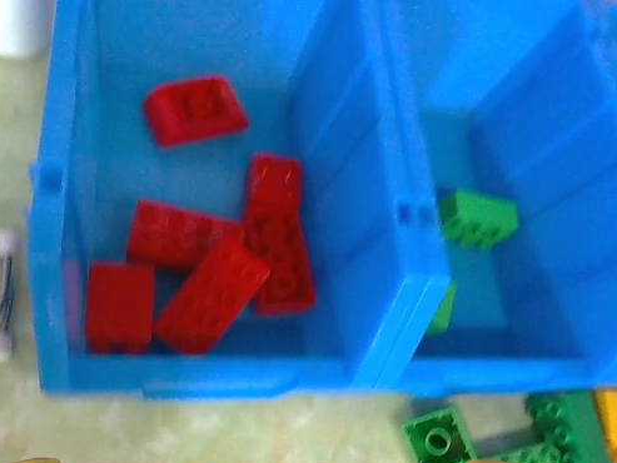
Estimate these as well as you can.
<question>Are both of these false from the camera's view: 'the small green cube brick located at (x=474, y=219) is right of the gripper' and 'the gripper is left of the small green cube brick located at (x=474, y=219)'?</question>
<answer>no</answer>
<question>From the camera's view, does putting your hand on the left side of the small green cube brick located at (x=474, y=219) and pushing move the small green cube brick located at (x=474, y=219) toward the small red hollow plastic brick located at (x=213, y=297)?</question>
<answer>no</answer>
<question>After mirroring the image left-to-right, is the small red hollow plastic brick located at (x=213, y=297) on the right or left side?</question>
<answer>right</answer>
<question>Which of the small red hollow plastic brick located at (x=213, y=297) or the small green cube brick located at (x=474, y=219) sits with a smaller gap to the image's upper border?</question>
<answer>the small green cube brick</answer>
